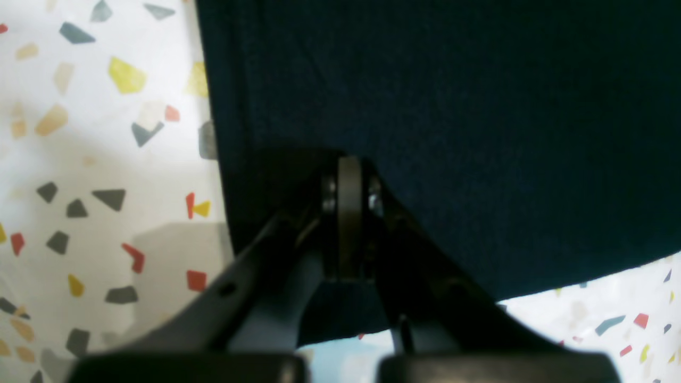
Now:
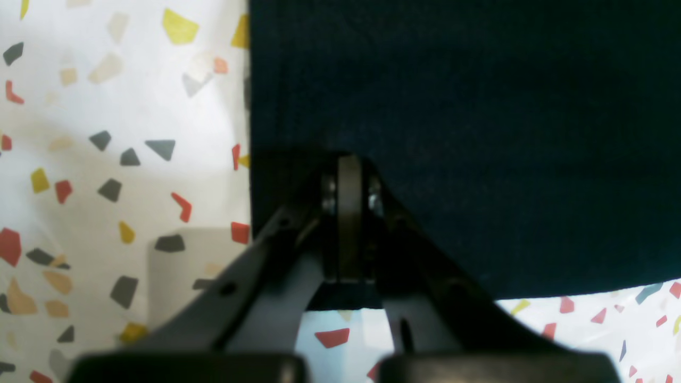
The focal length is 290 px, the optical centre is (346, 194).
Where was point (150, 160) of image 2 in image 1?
[98, 211]
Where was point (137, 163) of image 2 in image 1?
[85, 214]
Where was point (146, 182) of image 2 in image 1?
[94, 233]
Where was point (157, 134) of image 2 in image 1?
[105, 184]
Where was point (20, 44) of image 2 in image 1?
out of view
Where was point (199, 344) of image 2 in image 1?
on the gripper
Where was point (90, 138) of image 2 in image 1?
[37, 190]
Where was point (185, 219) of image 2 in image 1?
[138, 270]
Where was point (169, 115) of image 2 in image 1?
[118, 165]
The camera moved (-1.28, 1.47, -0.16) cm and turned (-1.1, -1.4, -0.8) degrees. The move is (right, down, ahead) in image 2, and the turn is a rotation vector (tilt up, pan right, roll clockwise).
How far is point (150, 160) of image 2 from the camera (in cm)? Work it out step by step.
Same point in image 1: (98, 211)
Lens distortion: small
Corrected for the turn = (98, 211) rotated by (1.1, 1.4, 0.8) degrees = (110, 202)
Disparity in y = 202 - 160 = 42 px
Pixels from centre = 202 - 194 = 8 px
Depth = (focal length × move down - pixels from centre × move ahead) / disparity = (290 × 1.47 - 8 × (-0.16)) / 42 = (426.3 - (-1.28)) / 42 = 427.58 / 42 = 10.2 cm
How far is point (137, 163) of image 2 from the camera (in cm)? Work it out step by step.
Same point in image 1: (85, 214)
Lens distortion: small
Corrected for the turn = (85, 214) rotated by (1.1, 1.4, 0.8) degrees = (98, 205)
Disparity in y = 205 - 163 = 42 px
Pixels from centre = 205 - 194 = 11 px
Depth = (focal length × move down - pixels from centre × move ahead) / disparity = (290 × 1.47 - 11 × (-0.16)) / 42 = (426.3 - (-1.76)) / 42 = 428.06 / 42 = 10.2 cm
